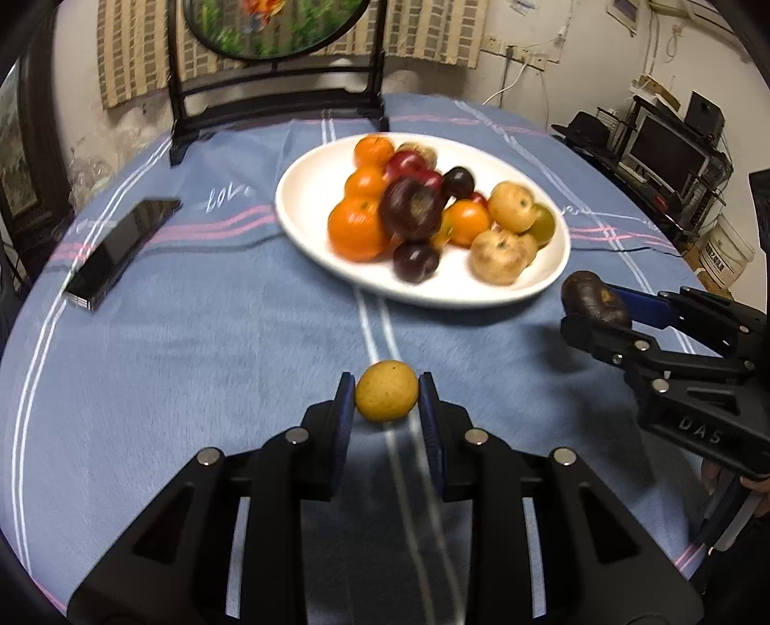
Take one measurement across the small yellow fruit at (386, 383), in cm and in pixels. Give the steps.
Real size: about 2.5 cm
Endpoints: (386, 359), (386, 421)
Apparent size = 421 - 359 = 62 px
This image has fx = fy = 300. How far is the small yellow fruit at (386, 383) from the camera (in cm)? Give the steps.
Depth = focal length * real size / apparent size = 300 * 2.5 / 62 = 12.1 cm
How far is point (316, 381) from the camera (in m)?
0.154
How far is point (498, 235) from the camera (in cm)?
19.4
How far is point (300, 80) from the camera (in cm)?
81.4
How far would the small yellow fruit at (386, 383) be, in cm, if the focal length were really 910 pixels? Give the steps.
Depth = focal length * real size / apparent size = 910 * 2.5 / 62 = 36.7 cm
